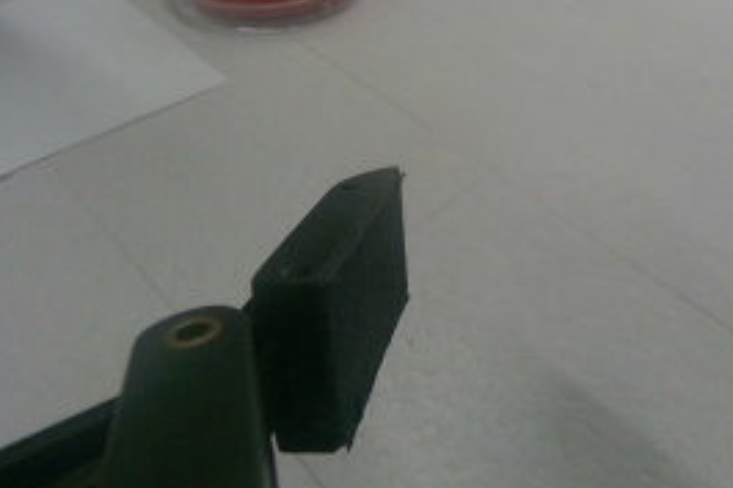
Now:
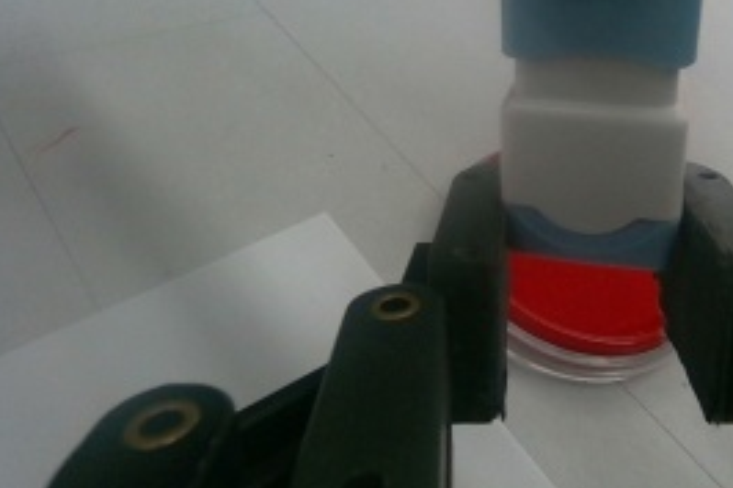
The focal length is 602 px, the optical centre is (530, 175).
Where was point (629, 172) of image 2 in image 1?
out of view
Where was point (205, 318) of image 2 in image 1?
[2, 23]
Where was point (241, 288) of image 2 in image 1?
[30, 11]
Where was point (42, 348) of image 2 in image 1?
out of view
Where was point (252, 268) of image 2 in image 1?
[39, 3]
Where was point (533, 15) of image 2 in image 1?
out of view
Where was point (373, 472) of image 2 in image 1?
on the gripper
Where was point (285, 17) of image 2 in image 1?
out of view
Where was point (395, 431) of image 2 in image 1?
on the gripper
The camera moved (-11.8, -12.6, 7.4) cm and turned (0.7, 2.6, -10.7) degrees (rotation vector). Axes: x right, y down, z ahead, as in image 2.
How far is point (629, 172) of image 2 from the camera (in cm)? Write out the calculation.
Same point in image 1: out of view, so can't triangulate
Depth ≈ 8.7 cm
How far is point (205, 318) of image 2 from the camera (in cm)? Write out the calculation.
Same point in image 1: (2, 23)
Lens distortion: small
With the camera's turn undone = (2, 23) rotated by (-0.7, -2.6, 10.7) degrees = (-7, -77)
Shift in y = -77 - 318 = -395 px
Pixels from centre = -77 - 175 = -252 px
Depth = (focal length × move down - pixels from centre × move ahead) / shift = (602 × (-12.6) - (-252) × 7.4) / (-395) = (-7585.2 - (-1864.8)) / (-395) = -5720.4 / (-395) = 14.5 cm
